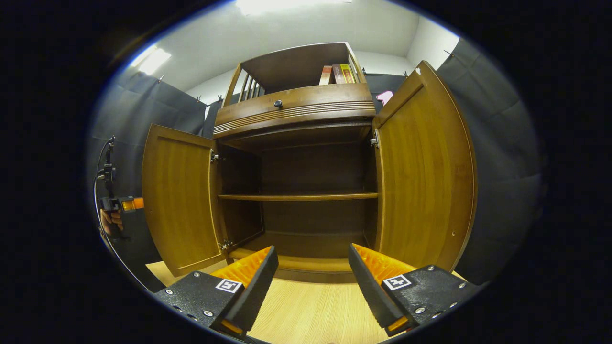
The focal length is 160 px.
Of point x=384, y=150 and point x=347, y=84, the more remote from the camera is point x=347, y=84.
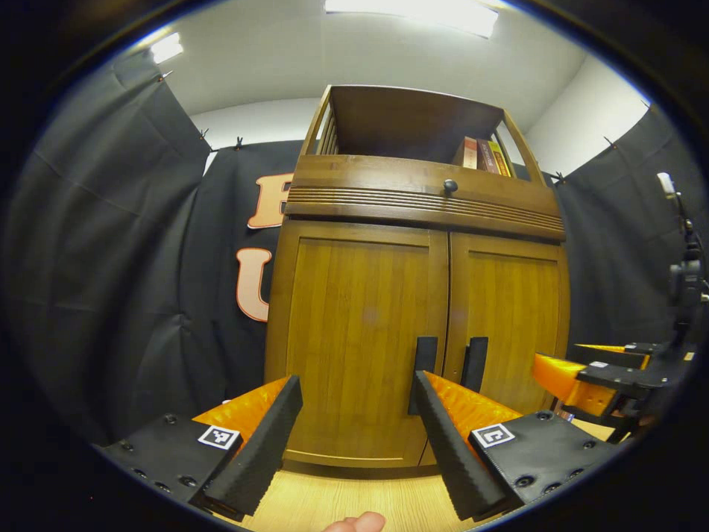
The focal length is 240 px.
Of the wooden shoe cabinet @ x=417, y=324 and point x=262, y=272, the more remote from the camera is point x=262, y=272.
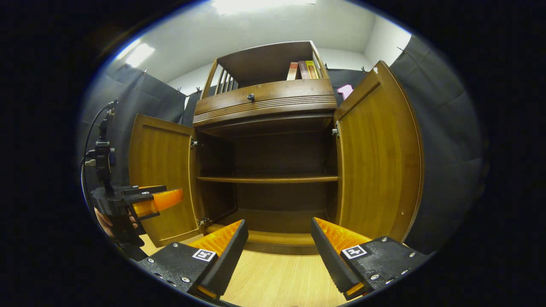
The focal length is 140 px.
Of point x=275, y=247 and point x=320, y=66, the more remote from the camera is point x=275, y=247.
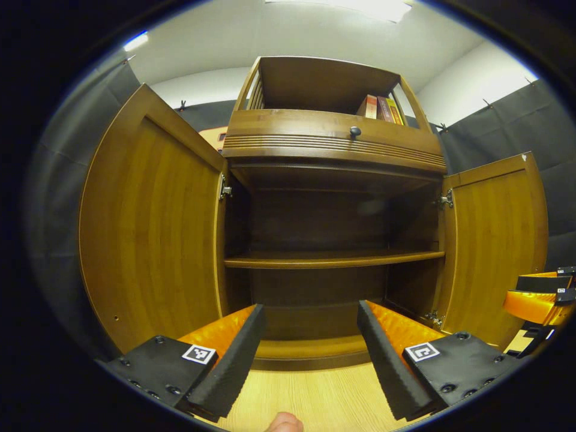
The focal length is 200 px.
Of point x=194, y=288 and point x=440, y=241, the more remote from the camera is point x=440, y=241.
